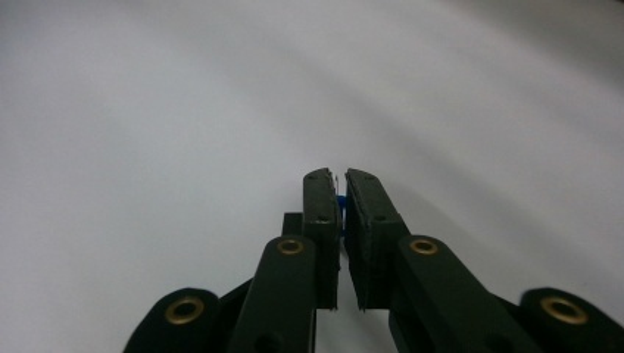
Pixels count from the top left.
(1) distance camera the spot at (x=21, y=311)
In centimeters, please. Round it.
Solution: Looks like 11 centimeters.
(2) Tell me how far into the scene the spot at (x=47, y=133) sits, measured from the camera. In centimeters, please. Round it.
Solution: It's about 14 centimeters away.
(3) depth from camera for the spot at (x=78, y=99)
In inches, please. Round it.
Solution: Around 6 inches.
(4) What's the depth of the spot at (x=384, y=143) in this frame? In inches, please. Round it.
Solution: Looks like 5 inches.
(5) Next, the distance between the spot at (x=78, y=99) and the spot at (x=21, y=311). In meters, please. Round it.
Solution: Somewhere around 0.10 meters.
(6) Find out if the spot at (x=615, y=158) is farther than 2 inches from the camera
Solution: yes
